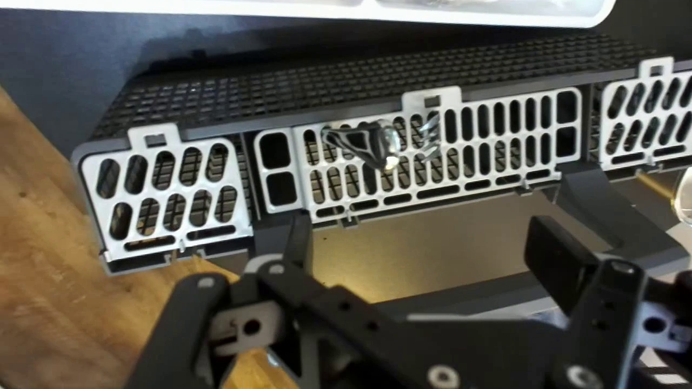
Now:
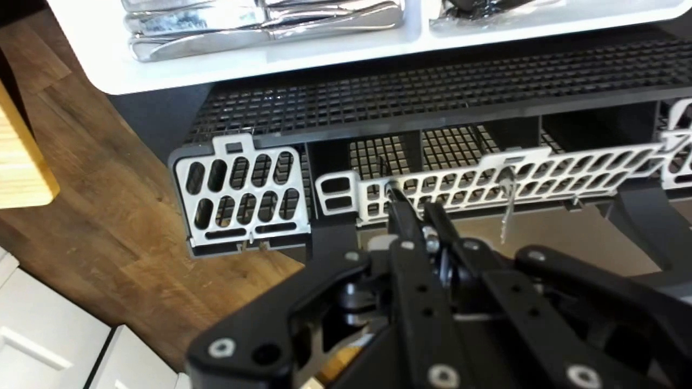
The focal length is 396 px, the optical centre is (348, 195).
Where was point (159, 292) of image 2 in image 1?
[12, 309]
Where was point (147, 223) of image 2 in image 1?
[3, 223]
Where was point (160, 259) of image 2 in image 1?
[18, 268]
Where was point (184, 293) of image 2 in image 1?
[46, 310]
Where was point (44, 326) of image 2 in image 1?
out of view
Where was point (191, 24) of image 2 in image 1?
out of view
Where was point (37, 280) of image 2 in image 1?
out of view
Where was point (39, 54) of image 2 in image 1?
out of view
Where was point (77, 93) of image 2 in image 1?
out of view
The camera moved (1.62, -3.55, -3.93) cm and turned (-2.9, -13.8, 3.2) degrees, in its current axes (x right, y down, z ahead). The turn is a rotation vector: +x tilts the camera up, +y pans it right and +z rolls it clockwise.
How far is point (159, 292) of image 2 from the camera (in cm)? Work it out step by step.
In image 1: (12, 309)
Lens distortion: small
With the camera's turn undone = (12, 309) rotated by (2.9, 13.8, -3.2) degrees = (158, 286)
Parallax in y = 286 − 292 = -6 px, too small to triangulate
Depth ≈ 169.0 cm
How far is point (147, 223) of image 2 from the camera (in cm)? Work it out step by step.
In image 1: (3, 223)
Lens distortion: small
With the camera's turn undone = (3, 223) rotated by (2.9, 13.8, -3.2) degrees = (146, 214)
Parallax in y = 214 − 223 = -9 px, too small to triangulate
Depth ≈ 145.9 cm
